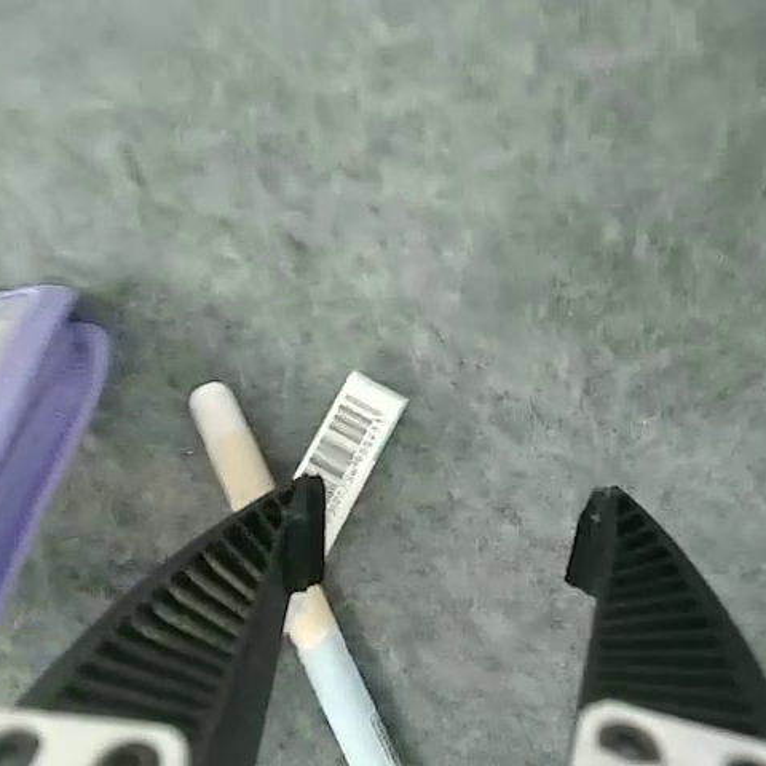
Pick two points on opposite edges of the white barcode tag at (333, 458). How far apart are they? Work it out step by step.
True size ≈ 1.6 cm
Edges: (310, 446), (368, 476)
Apparent size = sqrt((368 - 310)^2 + (476 - 446)^2) = 65 px
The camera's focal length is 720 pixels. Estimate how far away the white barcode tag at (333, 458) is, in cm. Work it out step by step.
Distance from the camera = focal length * true size / apparent size = 720 * 1.6 / 65 = 17.7 cm
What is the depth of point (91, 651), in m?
0.085
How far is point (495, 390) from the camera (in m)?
0.182
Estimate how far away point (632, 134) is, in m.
0.176
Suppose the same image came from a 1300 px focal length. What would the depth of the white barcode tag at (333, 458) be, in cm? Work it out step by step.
Distance from the camera = focal length * true size / apparent size = 1300 * 1.6 / 65 = 32.0 cm
